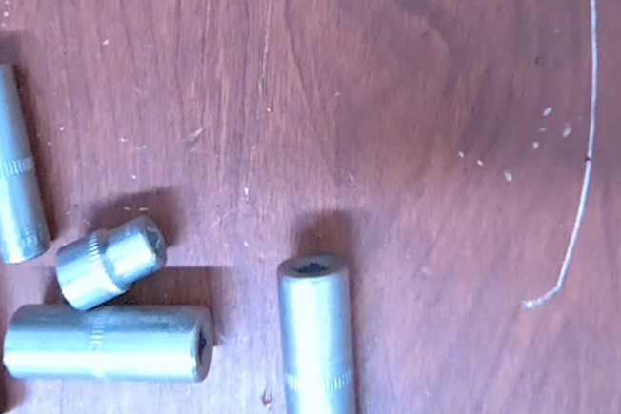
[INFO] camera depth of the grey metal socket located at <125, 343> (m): 0.148
